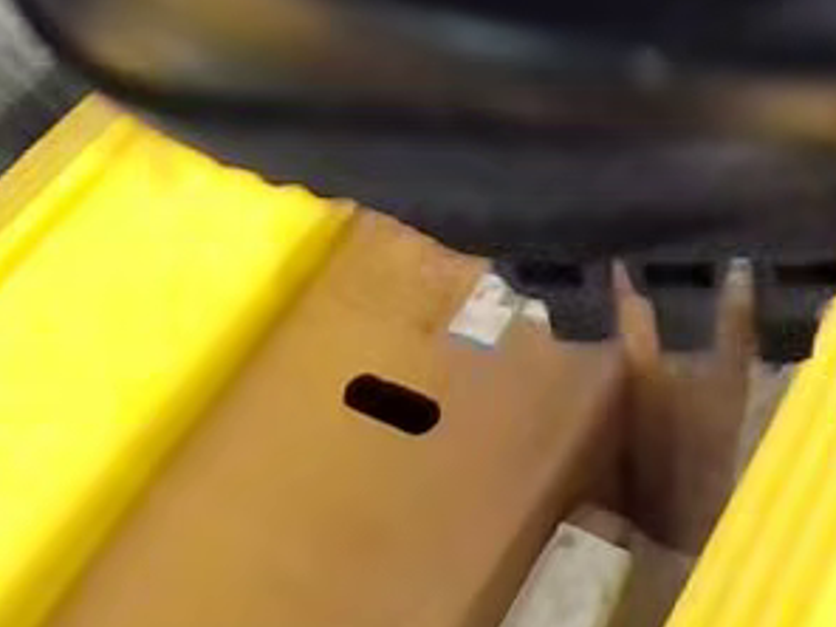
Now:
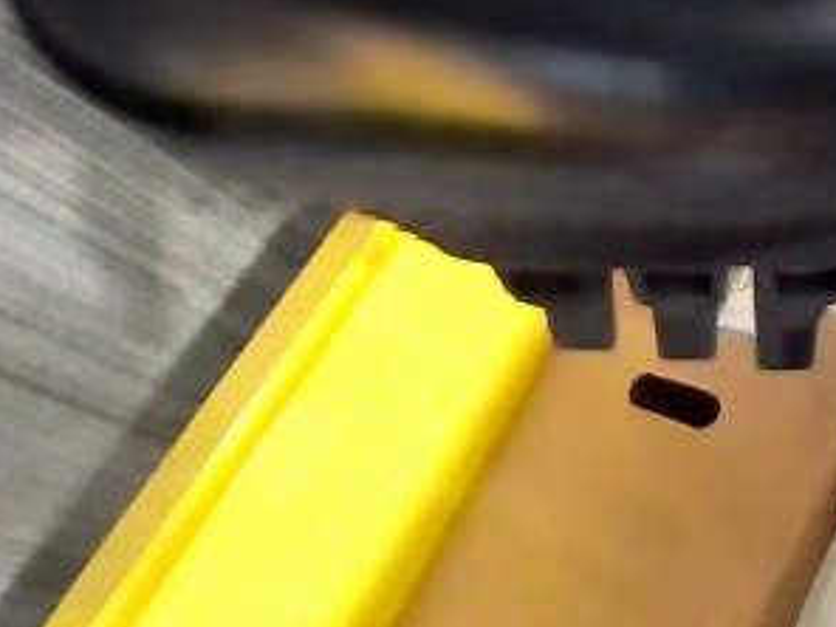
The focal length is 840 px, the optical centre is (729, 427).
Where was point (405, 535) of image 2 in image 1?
[63, 526]
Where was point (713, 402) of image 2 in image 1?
[433, 408]
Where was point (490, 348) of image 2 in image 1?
[188, 326]
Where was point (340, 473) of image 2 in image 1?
out of view
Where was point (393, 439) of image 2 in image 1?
[55, 417]
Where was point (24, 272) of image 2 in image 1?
out of view
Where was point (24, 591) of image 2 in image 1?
out of view
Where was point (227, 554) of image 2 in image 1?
out of view
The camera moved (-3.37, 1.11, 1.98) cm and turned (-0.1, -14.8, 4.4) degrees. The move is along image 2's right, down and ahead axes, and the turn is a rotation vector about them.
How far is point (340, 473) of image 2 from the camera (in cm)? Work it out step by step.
Match in image 1: out of view, so can't triangulate
Estimated depth ≈ 57.4 cm
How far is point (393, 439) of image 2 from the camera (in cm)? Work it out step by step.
Match in image 1: (55, 417)
Lens distortion: small
With the camera's turn undone = (55, 417) rotated by (0.1, 14.8, -4.4) degrees = (357, 454)
Disparity in x = 357 - 393 = -36 px
Pixels from centre = 357 - 729 = -372 px
Depth = (focal length · move right - pixels from centre · move ahead) / disparity = (840 · (-3.37) - (-372) · 1.98) / (-36) = (-2830.8 - (-736.56)) / (-36) = -2094.24 / (-36) = 58.2 cm
